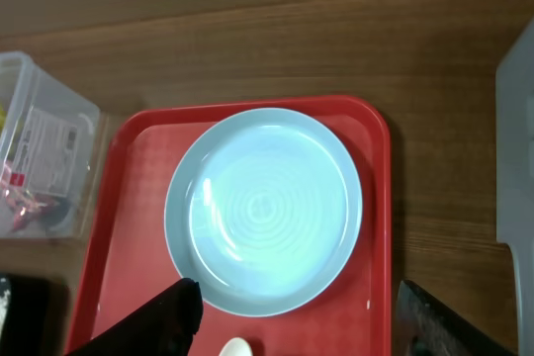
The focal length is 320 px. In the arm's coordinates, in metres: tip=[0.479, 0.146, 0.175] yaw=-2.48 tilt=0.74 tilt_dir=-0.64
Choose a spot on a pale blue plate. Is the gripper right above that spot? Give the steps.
Pale blue plate: pixel (264, 206)
Going straight down, the gripper lands at: (349, 278)
Offset right in the image ≈ -0.076 m
Offset up in the image ≈ 0.064 m
Image right, in the arm's axes = (cos(yaw), sin(yaw)) = (cos(-2.48), sin(-2.48)) = (-0.789, -0.614)
Image up, in the arm's axes = (-sin(yaw), cos(yaw)) = (0.614, -0.789)
Move = offset right · image right + offset up · image up = -0.076 · (-0.789, -0.614) + 0.064 · (0.614, -0.789) = (0.099, -0.004) m
New position = tip + move = (0.479, 0.146) + (0.099, -0.004) = (0.578, 0.142) m
Length of the move = √(0.099² + (-0.004)²) = 0.099 m
Lined up (within 0.02 m)? 0.099 ≥ 0.02, so no
